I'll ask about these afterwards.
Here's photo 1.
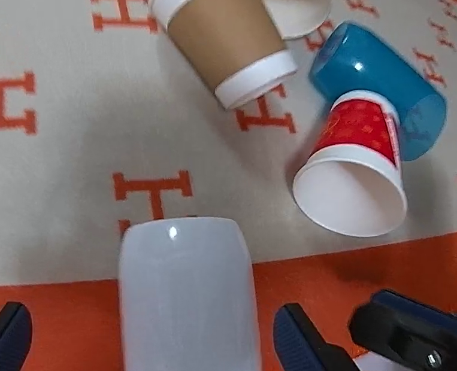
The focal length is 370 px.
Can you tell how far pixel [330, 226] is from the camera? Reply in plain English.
The distance from the camera to pixel [330, 226] is 0.244 meters.
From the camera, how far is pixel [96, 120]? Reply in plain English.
The distance from the camera to pixel [96, 120] comes out to 0.207 meters.
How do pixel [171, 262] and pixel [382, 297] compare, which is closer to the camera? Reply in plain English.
Of pixel [171, 262] and pixel [382, 297], the camera is closer to pixel [171, 262].
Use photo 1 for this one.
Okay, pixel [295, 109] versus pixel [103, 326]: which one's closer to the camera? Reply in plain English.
When pixel [295, 109] and pixel [103, 326] are compared by distance to the camera, the closer is pixel [103, 326].
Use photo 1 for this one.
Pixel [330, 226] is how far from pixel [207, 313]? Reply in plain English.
distance from pixel [207, 313] to pixel [330, 226] is roughly 0.128 meters
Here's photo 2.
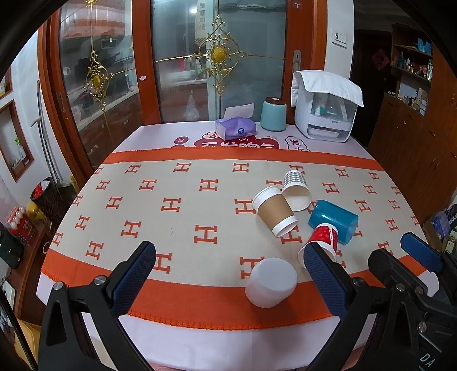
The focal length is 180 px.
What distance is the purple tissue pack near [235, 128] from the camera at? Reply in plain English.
The purple tissue pack near [235, 128] is at a depth of 0.616 meters.
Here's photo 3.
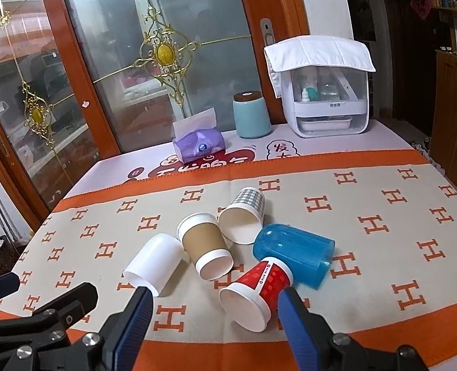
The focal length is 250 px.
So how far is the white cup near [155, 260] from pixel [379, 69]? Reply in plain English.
From the white cup near [155, 260] to pixel [379, 69] it is 3.415 meters.
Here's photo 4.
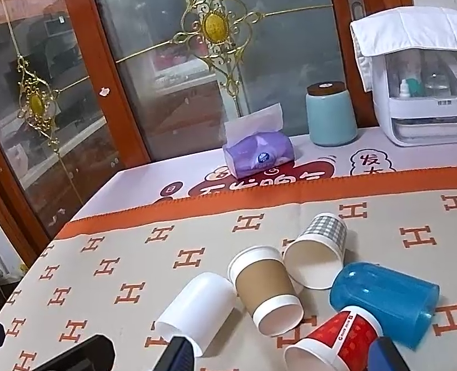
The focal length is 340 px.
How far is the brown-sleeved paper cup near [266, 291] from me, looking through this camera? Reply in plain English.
The brown-sleeved paper cup near [266, 291] lies at roughly 0.339 meters from the camera.
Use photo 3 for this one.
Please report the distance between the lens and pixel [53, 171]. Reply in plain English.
Pixel [53, 171] sits 1.158 meters from the camera.
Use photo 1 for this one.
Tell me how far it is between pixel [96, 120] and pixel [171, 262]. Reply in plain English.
The segment joining pixel [96, 120] and pixel [171, 262] has a length of 0.106 meters.
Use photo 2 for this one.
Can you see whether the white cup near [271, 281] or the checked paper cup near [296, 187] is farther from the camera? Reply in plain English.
Between the checked paper cup near [296, 187] and the white cup near [271, 281], the one that lies farther from the camera is the checked paper cup.
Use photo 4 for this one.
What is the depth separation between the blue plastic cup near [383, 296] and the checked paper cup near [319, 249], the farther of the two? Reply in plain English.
Relative to the blue plastic cup near [383, 296], the checked paper cup near [319, 249] is further back by 0.089 meters.
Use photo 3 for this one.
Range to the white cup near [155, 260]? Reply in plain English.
The white cup near [155, 260] appears at a camera distance of 0.337 meters.
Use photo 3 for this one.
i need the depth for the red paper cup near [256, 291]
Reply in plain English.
The distance between the lens and the red paper cup near [256, 291] is 0.248 meters.
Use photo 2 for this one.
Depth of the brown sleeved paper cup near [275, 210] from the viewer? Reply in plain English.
As far as I can tell, the brown sleeved paper cup near [275, 210] is 0.320 meters from the camera.
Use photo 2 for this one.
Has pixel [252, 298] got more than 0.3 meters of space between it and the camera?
No
